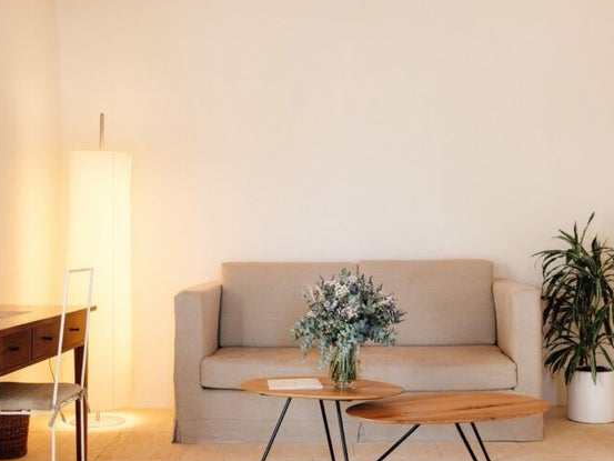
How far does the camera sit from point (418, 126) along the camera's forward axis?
531 centimetres

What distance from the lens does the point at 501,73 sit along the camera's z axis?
5.31 m

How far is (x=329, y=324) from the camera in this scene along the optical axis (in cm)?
355

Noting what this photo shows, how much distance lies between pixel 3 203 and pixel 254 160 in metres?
1.57

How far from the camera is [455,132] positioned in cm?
530

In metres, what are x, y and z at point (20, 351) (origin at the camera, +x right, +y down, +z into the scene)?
(-1.09, 0.46, 3.18)

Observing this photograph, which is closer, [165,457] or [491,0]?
[165,457]

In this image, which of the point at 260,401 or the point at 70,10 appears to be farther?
the point at 70,10

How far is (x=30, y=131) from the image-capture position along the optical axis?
4.94 m

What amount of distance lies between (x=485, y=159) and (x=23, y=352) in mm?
3202

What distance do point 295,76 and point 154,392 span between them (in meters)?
2.25

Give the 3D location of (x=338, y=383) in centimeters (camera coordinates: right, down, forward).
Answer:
(14, 68, 364)

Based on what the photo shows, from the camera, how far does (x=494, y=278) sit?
521 centimetres

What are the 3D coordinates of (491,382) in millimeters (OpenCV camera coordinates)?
(978, 805, 4344)

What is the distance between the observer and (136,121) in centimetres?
537

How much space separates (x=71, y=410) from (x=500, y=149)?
3.16 m

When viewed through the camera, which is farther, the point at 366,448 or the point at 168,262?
the point at 168,262

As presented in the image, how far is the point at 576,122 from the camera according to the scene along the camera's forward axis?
17.3ft

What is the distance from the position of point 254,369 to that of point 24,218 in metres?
1.67

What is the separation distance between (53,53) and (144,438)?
252 centimetres

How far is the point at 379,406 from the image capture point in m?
3.59
